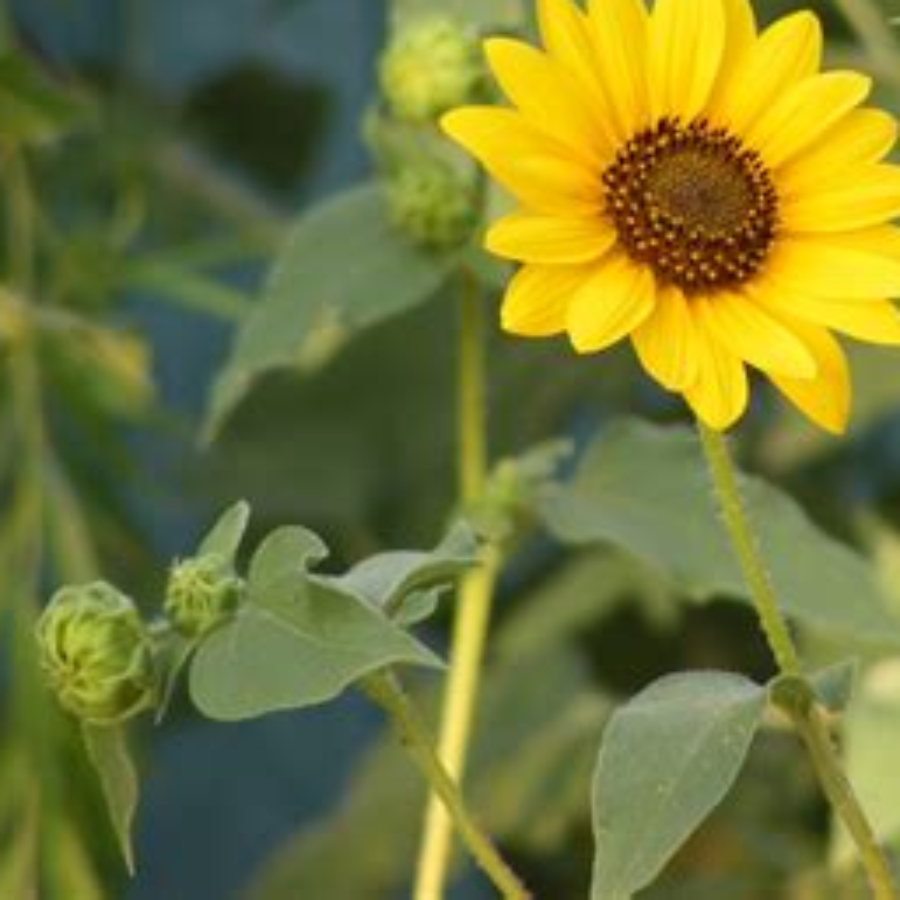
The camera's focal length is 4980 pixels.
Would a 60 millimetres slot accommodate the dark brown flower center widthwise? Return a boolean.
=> True
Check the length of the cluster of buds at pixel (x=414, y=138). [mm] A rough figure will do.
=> About 46 millimetres
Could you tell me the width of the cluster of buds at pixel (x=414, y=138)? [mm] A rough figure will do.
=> About 20 millimetres
